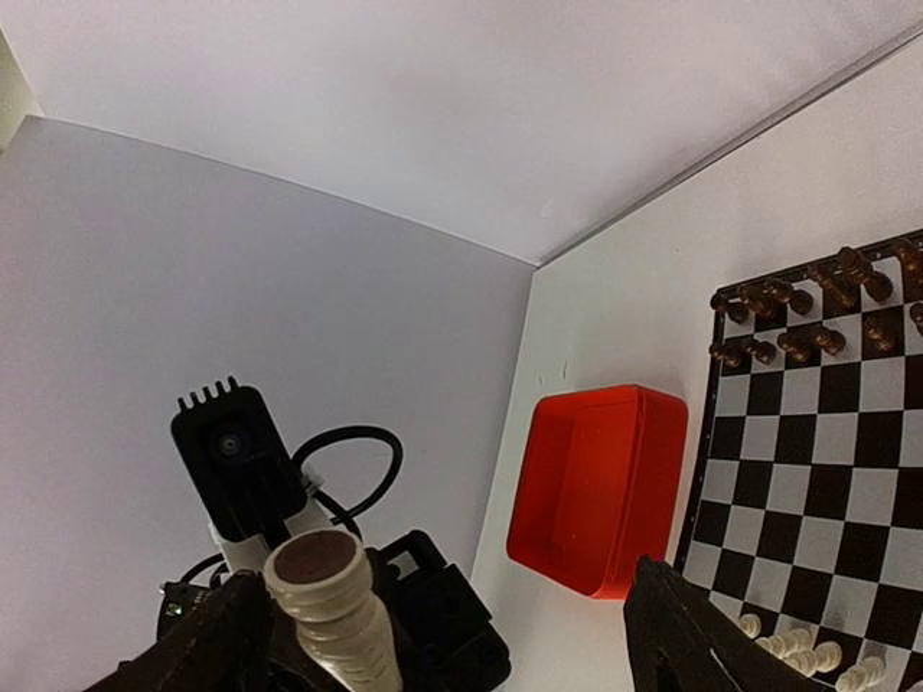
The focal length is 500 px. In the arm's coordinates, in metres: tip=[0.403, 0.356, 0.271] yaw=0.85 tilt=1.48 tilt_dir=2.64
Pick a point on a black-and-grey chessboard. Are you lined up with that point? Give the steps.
Black-and-grey chessboard: pixel (802, 537)
Spot straight below the gripper: (903, 589)
Gap right in the image: about -0.047 m
Gap up in the image: about 0.065 m
Image right, in the arm's axes = (cos(yaw), sin(yaw)) = (cos(0.85), sin(0.85)) = (0.660, 0.751)
Image up, in the arm's axes = (-sin(yaw), cos(yaw)) = (-0.751, 0.660)
Move = gap right * image right + gap up * image up = -0.047 * (0.660, 0.751) + 0.065 * (-0.751, 0.660) = (-0.080, 0.008) m
Target = tip + move = (0.403, 0.356) + (-0.080, 0.008) = (0.323, 0.364) m
Distance to move = sqrt((-0.080)^2 + 0.008^2) = 0.080 m
Lined up (within 0.02 m)? 0.080 >= 0.02, so no
